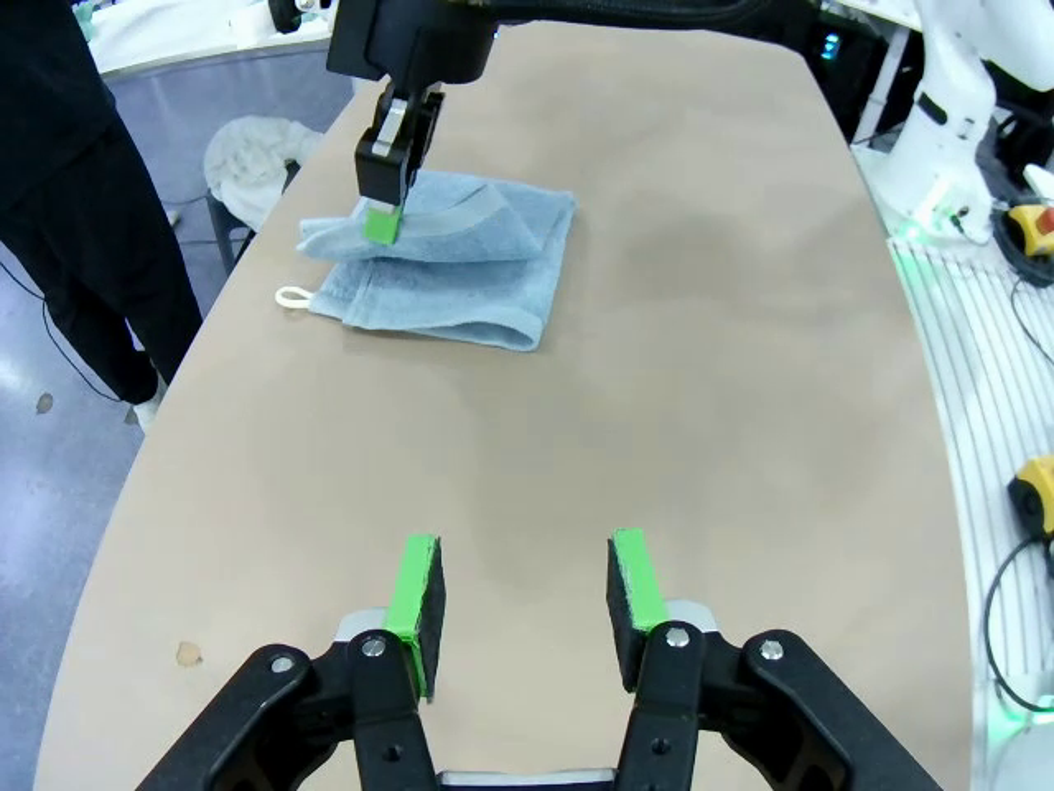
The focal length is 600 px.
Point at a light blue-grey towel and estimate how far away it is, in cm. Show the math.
Position in the image: (470, 271)
Opposite edges: (302, 235), (559, 273)
Apparent size = √((559 − 302)² + (273 − 235)²) = 260 px
Actual size ≈ 20.0 cm
Depth = focal length × actual size ÷ apparent size = 600 × 20.0 ÷ 260 = 46.2 cm
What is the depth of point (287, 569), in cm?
33.5
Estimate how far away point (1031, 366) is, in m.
0.599
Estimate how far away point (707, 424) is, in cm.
39.1
